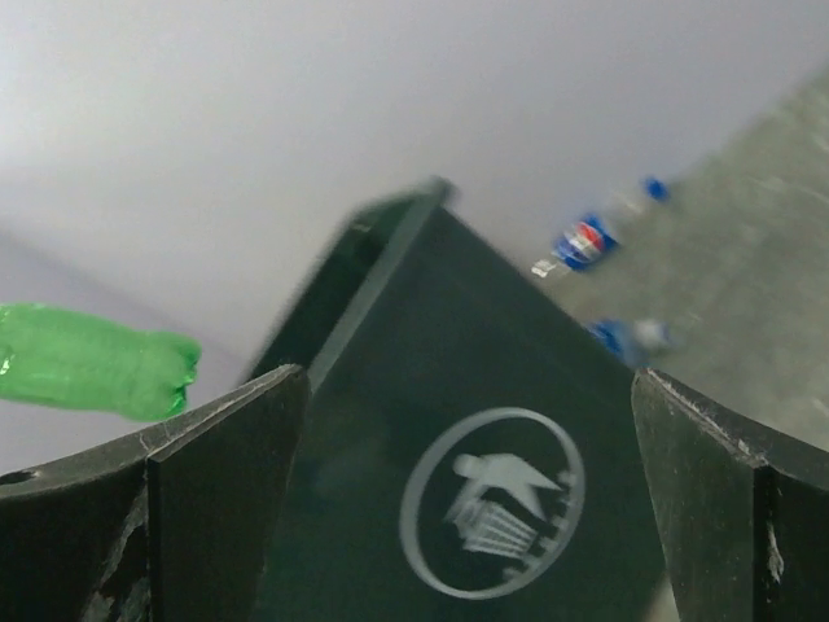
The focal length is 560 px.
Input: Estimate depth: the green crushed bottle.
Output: Around 32.9 centimetres.
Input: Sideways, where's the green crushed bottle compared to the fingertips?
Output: It's 26.0 centimetres to the left.
